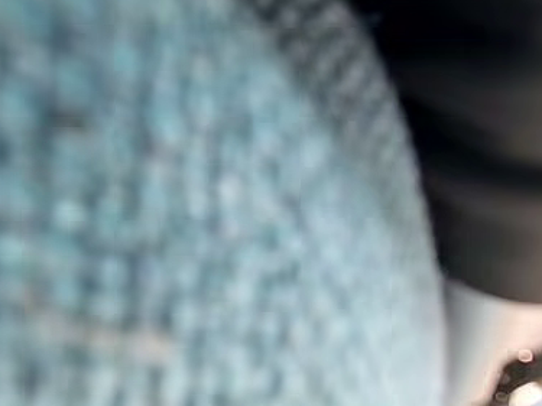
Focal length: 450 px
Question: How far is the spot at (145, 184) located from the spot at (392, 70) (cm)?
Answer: 4 centimetres

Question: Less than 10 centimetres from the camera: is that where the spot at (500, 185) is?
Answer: Yep

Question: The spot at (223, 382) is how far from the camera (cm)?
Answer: 7 centimetres

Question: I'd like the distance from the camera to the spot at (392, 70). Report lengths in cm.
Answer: 7 centimetres

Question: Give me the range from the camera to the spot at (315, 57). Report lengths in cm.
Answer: 9 centimetres

